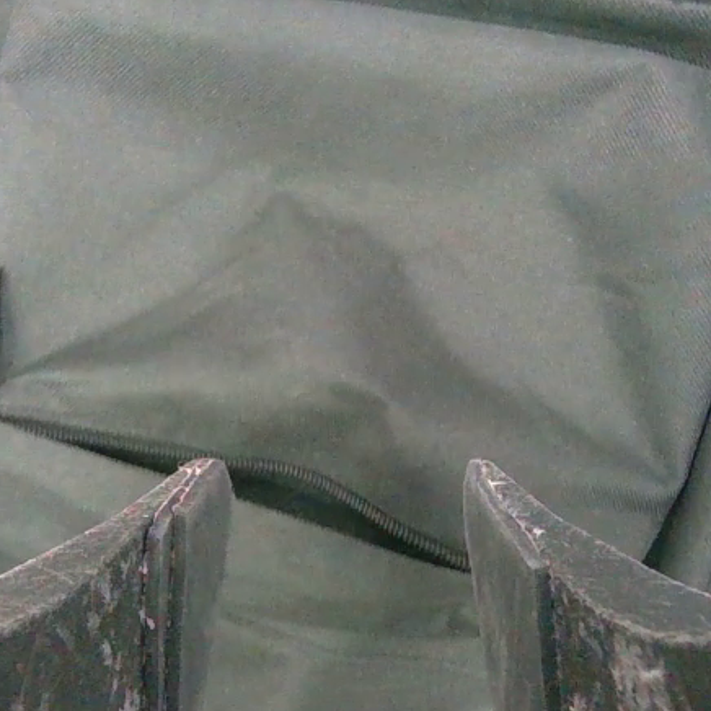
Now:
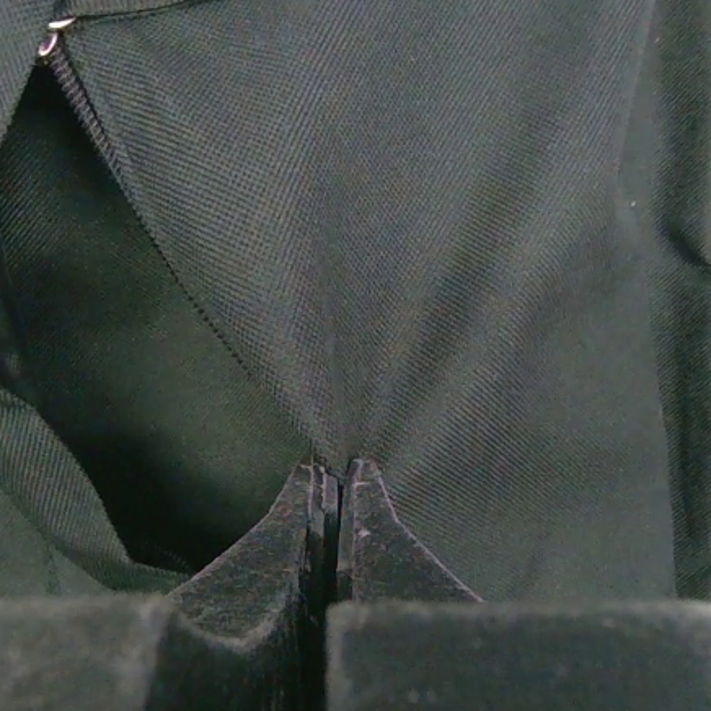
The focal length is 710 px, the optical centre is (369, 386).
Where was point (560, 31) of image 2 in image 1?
out of view
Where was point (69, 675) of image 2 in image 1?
on the gripper
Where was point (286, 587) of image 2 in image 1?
on the gripper
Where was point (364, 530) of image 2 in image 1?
on the gripper
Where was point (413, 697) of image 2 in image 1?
on the gripper
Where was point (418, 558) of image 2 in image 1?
on the gripper
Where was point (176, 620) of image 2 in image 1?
on the gripper
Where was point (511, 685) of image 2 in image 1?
on the gripper
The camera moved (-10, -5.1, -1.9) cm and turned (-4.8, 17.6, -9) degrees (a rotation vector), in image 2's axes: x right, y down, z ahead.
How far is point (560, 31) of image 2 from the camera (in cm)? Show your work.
Match in image 1: out of view, so can't triangulate
Depth ~ 18.4 cm
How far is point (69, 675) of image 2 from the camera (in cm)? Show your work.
Match in image 1: it moves with the camera, so can't triangulate
Depth ~ 3.1 cm
